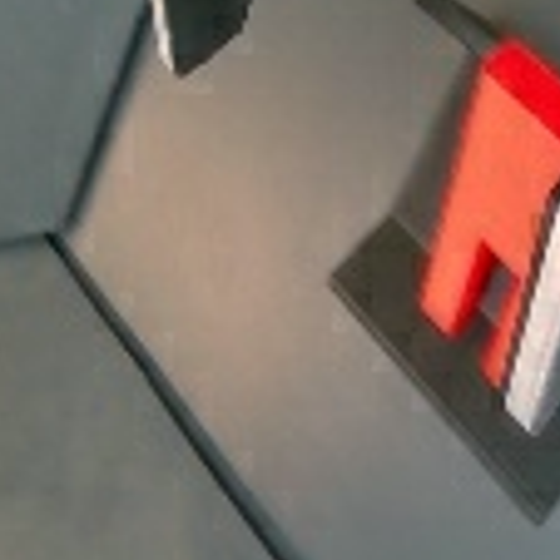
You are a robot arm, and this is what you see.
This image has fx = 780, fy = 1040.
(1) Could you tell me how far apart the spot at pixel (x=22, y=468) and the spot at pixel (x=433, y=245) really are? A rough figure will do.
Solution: 24 centimeters
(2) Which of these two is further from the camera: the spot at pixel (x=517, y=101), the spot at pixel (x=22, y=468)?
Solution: the spot at pixel (x=22, y=468)
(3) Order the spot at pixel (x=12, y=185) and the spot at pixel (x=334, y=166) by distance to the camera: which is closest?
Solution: the spot at pixel (x=334, y=166)
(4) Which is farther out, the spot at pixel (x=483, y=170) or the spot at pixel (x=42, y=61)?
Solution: the spot at pixel (x=42, y=61)
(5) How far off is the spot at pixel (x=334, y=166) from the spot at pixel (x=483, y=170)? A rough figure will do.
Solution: 12 centimeters
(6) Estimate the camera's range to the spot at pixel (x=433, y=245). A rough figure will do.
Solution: 35 centimeters
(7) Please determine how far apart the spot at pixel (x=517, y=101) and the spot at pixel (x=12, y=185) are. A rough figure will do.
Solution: 32 centimeters
